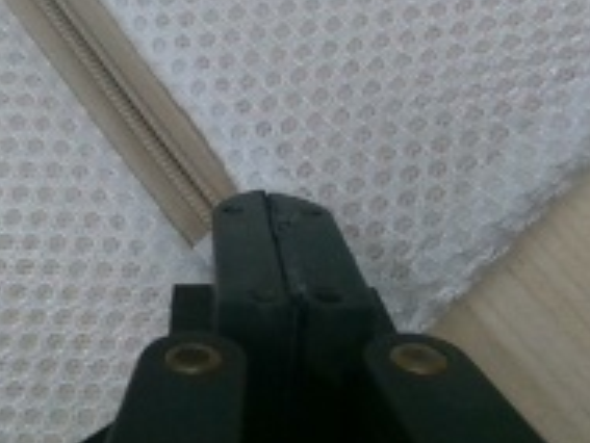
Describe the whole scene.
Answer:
White fabric with a honeycomb pattern of holes covers most of the view, with a beige zipper running in diagonally from the upper left. A dark gripper with two brass-coloured round fittings reaches up from the bottom edge. A light brown surface shows at the right.
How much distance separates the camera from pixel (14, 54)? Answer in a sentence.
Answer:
Along the camera's viewing axis, pixel (14, 54) is 121 mm out.
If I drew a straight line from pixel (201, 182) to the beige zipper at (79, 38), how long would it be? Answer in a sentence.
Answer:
The direct distance between pixel (201, 182) and the beige zipper at (79, 38) works out to 36 mm.
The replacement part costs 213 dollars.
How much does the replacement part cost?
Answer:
The replacement part costs 213 dollars.
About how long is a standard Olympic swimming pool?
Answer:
50 metres
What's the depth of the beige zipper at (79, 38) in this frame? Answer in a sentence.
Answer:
The distance between the lens and the beige zipper at (79, 38) is 120 mm.
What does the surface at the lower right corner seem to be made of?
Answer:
It seems to be made of wood or a wood-look material.
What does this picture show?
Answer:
A dark gripper with its jaws together is positioned at a zipper on white mesh fabric.
